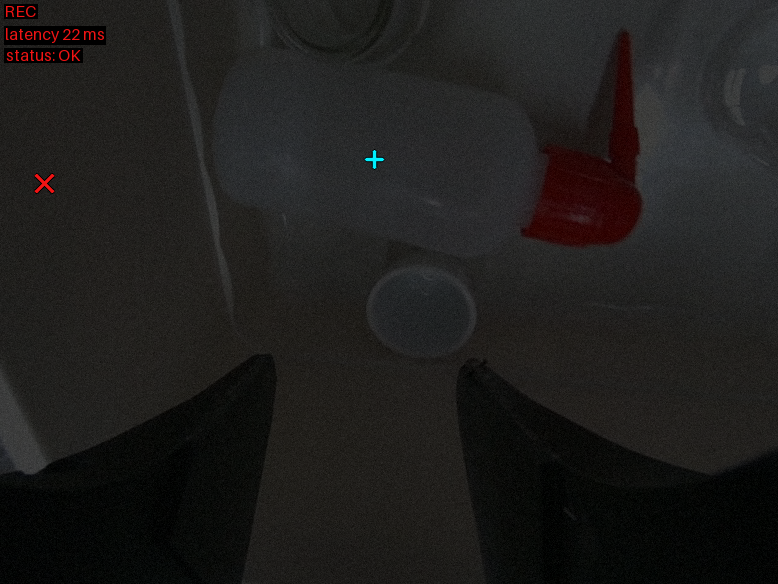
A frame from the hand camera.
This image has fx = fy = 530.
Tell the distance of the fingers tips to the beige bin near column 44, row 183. 92 millimetres
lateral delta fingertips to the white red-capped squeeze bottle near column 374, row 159 Right 4 millimetres
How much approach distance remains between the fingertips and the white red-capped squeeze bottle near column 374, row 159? 70 millimetres
